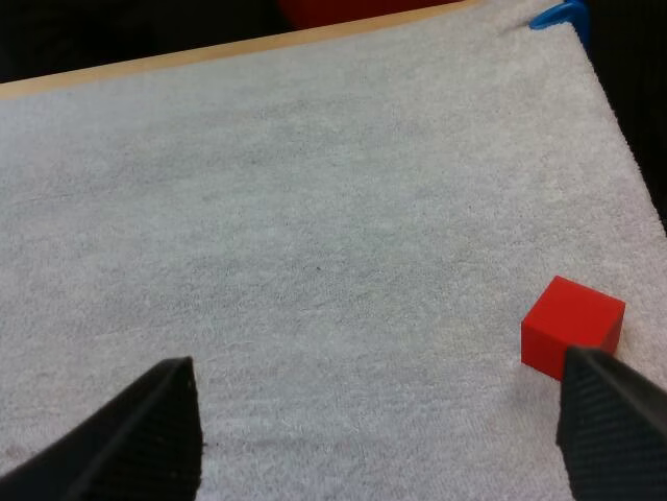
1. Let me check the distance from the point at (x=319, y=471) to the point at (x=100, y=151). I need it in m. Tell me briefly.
It comes to 0.404m.
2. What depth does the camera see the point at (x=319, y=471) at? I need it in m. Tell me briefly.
Its depth is about 0.341m.
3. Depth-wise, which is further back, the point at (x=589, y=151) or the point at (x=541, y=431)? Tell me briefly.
The point at (x=589, y=151) is deeper.
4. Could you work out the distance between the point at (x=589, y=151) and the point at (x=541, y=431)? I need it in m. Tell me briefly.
About 0.240m, straight-line.
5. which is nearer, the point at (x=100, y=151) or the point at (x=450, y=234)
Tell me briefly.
Going with the point at (x=450, y=234).
